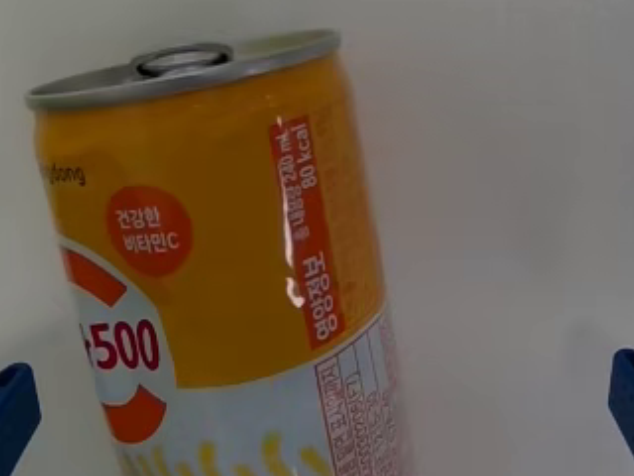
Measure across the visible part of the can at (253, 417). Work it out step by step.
Actual size ≈ 4.9 cm
Endpoints: (115, 443), (399, 391)
Apparent size = √((399 − 115)² + (443 − 391)²) = 289 px
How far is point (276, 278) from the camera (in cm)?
11.4
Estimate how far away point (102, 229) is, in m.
0.114
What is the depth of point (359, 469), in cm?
12.5
